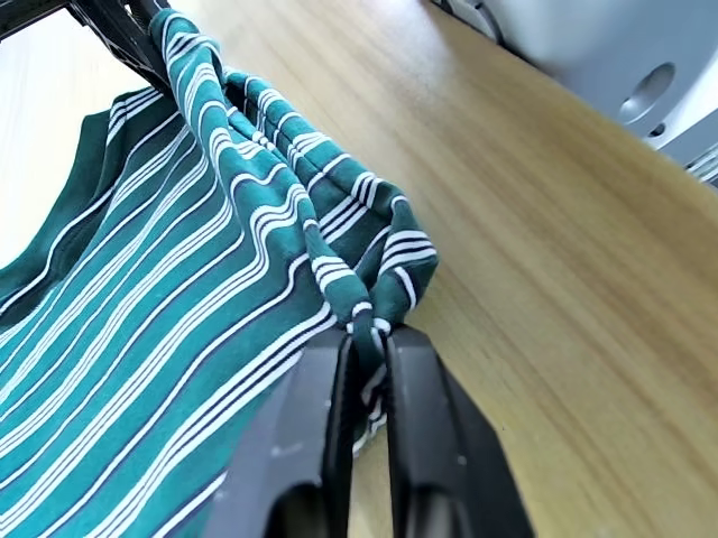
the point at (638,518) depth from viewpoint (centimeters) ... 6.3
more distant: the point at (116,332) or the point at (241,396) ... point at (116,332)
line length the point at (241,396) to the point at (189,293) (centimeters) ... 5.2
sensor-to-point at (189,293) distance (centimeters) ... 13.1
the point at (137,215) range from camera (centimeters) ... 17.1
